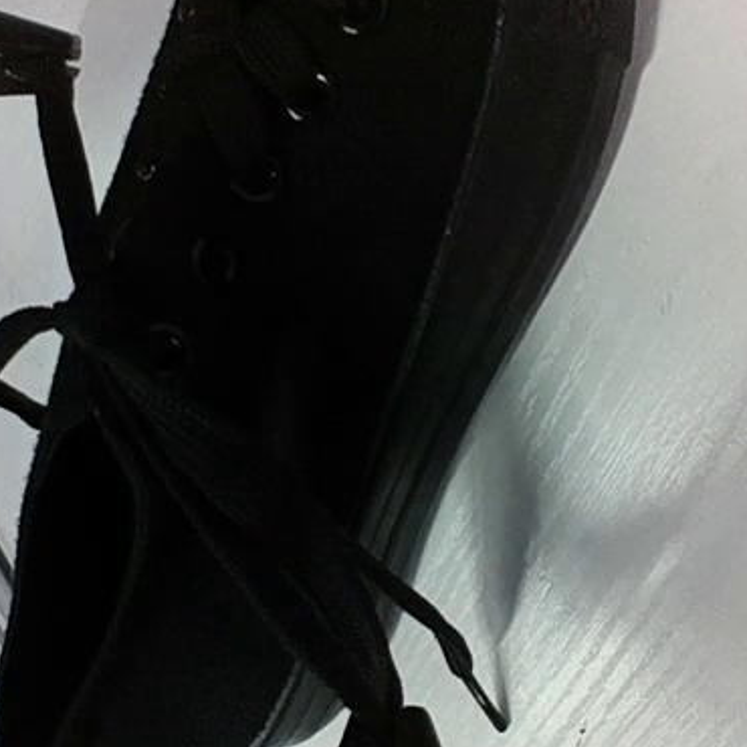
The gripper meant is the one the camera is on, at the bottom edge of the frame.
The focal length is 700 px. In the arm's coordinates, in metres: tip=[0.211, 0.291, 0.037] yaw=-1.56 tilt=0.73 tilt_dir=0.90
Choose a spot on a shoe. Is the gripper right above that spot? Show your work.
Shoe: at (368, 259)
Where the gripper would land: (528, 636)
Error right in the image ≈ -0.012 m
Error up in the image ≈ 0.070 m
Image right, in the arm's axes = (cos(yaw), sin(yaw)) = (cos(-1.56), sin(-1.56)) = (0.011, -1.000)
Image up, in the arm's axes = (-sin(yaw), cos(yaw)) = (1.000, 0.011)
Move = error right × image right + error up × image up = -0.012 × (0.011, -1.000) + 0.070 × (1.000, 0.011) = (0.070, 0.013) m
Goal = tip + move = (0.211, 0.291) + (0.070, 0.013) = (0.281, 0.304) m
Distance to move = √(0.070² + 0.013²) = 0.071 m
Lined up (within 0.02 m)? 0.071 ≥ 0.02, so no
